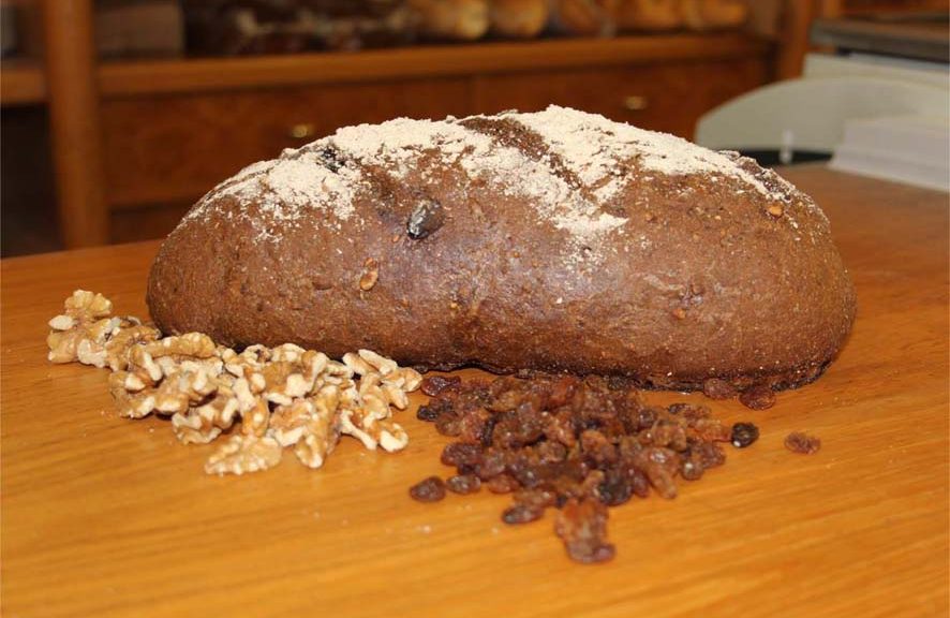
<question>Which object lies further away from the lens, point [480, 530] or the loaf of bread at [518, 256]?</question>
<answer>loaf of bread at [518, 256]</answer>
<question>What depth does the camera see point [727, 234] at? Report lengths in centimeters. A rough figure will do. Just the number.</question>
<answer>69</answer>
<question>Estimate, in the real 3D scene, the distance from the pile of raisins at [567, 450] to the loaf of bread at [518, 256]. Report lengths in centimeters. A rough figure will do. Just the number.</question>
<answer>8</answer>
